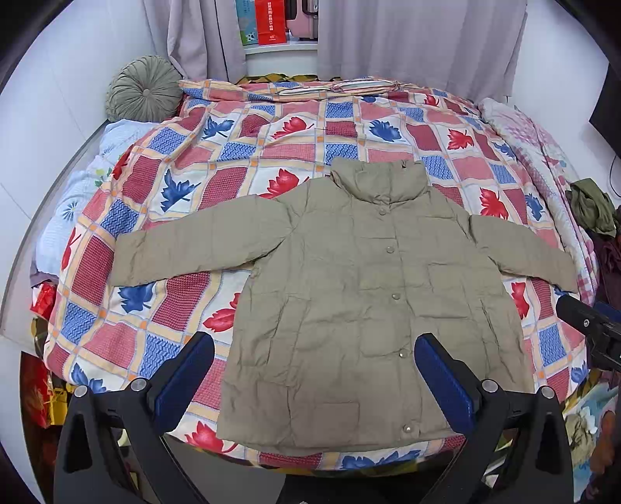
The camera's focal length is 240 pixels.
> Can you tell how far the round green cushion is from the camera? (Unit: m)
0.597
> Find the olive-green padded jacket. Give the pixel, then the depth in m.
(349, 302), 0.391 m
> Which of these two is further from the camera: point (277, 249), point (350, 358)?
point (277, 249)
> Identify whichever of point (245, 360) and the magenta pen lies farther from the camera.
not in this picture
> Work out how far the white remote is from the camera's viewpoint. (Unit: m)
not in frame
> Looking at this photo, is point (378, 320) farther from the camera than point (202, 112)?
no
